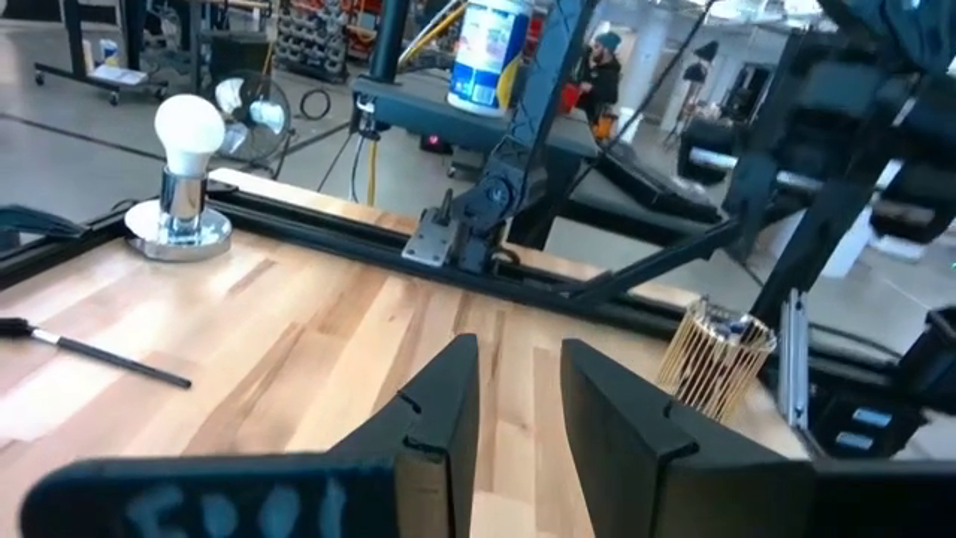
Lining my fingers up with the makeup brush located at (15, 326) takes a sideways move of 352 millimeters to the left.
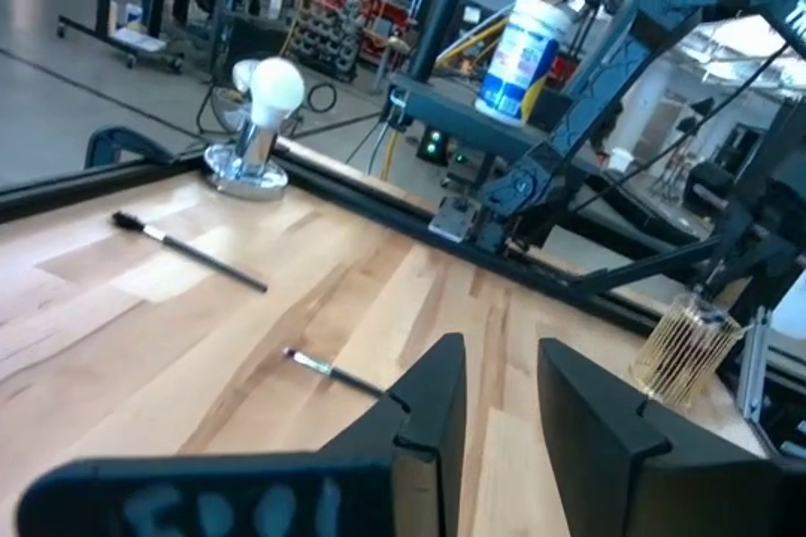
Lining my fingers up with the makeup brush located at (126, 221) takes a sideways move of 309 millimeters to the left.
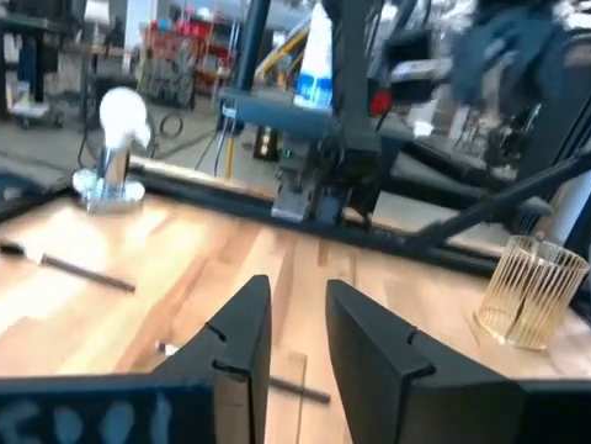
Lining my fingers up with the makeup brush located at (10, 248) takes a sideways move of 270 millimeters to the left.
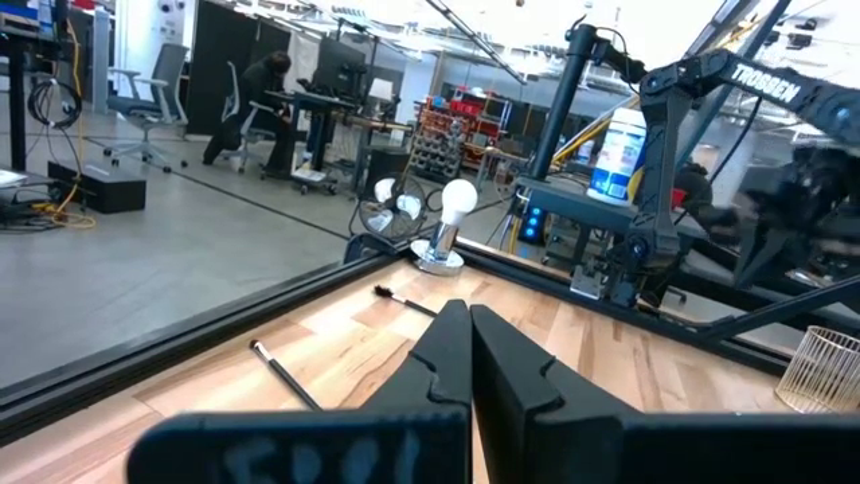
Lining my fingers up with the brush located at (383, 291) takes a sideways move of 64 millimeters to the left.
